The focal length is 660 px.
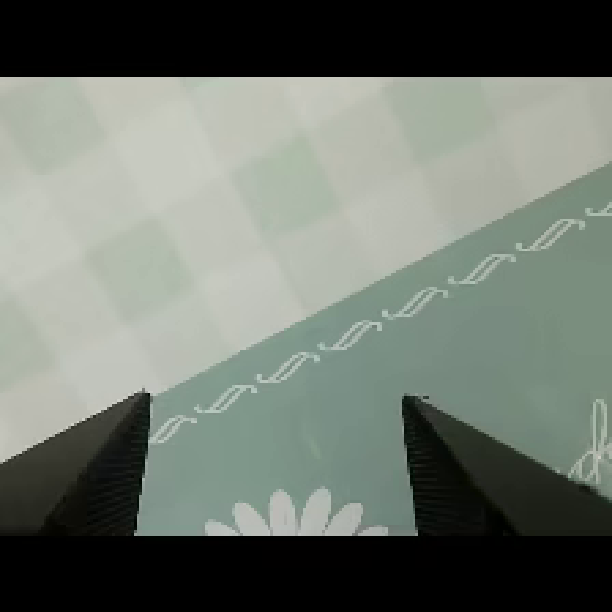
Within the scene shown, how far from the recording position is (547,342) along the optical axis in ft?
1.056

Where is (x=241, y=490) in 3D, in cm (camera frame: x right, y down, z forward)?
(-2.2, 9.0, 34.0)

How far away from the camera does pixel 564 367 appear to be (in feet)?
1.066

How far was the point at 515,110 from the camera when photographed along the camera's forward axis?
0.969 feet

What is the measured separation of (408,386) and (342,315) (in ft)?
0.162

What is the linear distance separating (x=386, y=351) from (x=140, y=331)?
4.74 inches

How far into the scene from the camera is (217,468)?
337 millimetres

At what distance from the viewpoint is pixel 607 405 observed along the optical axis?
1.082 feet

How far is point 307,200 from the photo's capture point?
12.01 inches

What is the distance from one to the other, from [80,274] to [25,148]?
62 millimetres

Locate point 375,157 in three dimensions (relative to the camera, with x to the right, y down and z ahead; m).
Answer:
(0.041, -0.073, 0.300)

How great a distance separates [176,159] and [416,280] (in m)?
0.126

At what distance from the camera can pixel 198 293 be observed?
0.315 m

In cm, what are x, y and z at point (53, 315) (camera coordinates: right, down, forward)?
(-11.2, -0.1, 31.7)

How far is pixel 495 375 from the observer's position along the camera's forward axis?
326 millimetres

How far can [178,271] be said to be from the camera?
12.31 inches

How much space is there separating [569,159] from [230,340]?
0.179 meters
